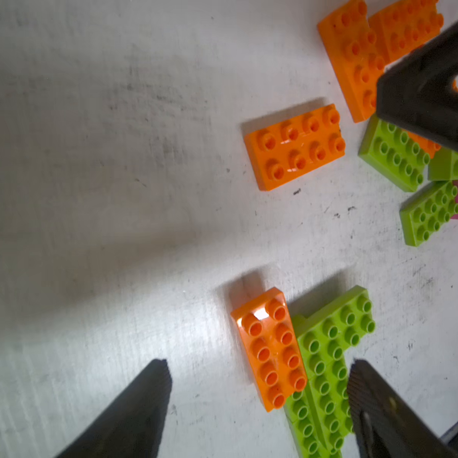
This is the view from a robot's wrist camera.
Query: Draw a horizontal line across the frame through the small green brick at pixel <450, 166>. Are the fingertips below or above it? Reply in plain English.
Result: In the frame, the fingertips are below the small green brick at pixel <450, 166>.
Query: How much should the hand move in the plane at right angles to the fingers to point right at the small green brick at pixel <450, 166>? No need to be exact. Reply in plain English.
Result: Move 16 cm right and 4 cm up.
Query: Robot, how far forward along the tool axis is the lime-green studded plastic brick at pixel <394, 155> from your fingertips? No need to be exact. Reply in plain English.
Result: Looks like 12 cm.
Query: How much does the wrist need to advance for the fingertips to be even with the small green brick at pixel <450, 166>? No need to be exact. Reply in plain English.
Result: 15 cm in the pointing direction.
